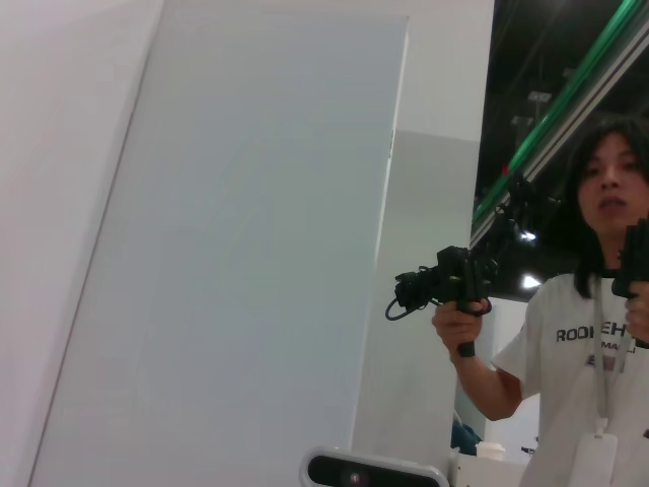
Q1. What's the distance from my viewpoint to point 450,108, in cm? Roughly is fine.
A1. 210 cm

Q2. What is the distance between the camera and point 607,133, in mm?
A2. 1105 mm

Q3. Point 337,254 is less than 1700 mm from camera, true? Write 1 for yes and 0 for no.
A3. 1

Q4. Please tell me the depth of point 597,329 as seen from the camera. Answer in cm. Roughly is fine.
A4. 105 cm

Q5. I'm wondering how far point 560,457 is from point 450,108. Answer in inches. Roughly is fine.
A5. 53 in

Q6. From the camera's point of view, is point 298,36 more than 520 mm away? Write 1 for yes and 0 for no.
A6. 1

